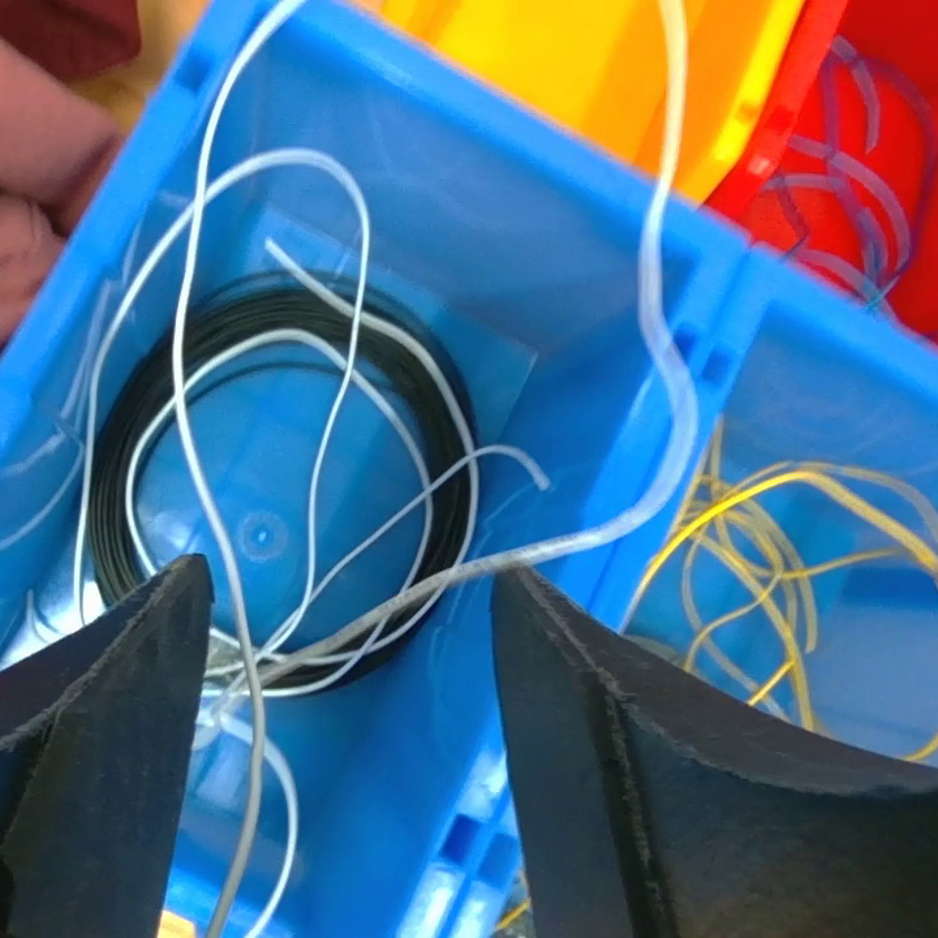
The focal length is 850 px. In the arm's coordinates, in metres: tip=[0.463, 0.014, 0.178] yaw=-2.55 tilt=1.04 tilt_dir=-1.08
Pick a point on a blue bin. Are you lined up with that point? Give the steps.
Blue bin: at (507, 213)
Where the gripper would land if lowered straight down: (279, 595)
Error right in the image ≈ 0.056 m
Error up in the image ≈ 0.109 m
Image right, in the arm's axes = (cos(yaw), sin(yaw)) = (cos(-2.55), sin(-2.55)) = (-0.830, -0.558)
Image up, in the arm's axes = (-sin(yaw), cos(yaw)) = (0.558, -0.830)
Move = error right · image right + error up · image up = 0.056 · (-0.830, -0.558) + 0.109 · (0.558, -0.830) = (0.014, -0.122) m
Goal = tip + move = (0.463, 0.014) + (0.014, -0.122) = (0.477, -0.108) m
Distance to move = √(0.014² + (-0.122)²) = 0.123 m
Lined up (within 0.02 m)? 0.123 ≥ 0.02, so no
